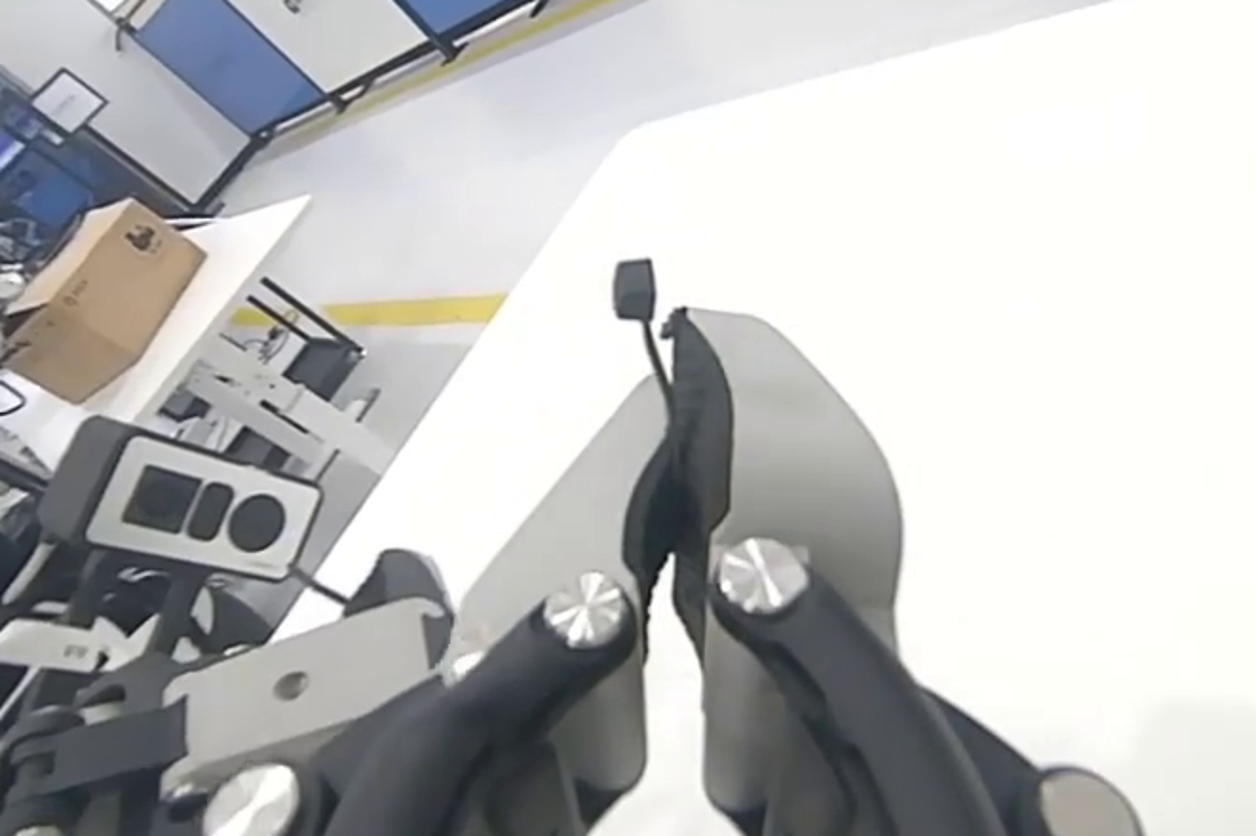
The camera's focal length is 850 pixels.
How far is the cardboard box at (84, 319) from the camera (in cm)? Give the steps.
Actual span ≈ 37.1 cm
Opposite edges: (33, 381), (166, 222)
Span in pixels = √((166 - 33)² + (381 - 222)²) = 207 px
Depth = focal length · actual span / span in pixels = 850 · 37.1 / 207 = 152.3 cm
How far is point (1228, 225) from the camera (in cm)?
32.0
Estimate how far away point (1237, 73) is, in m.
0.359
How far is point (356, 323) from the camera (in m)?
2.711
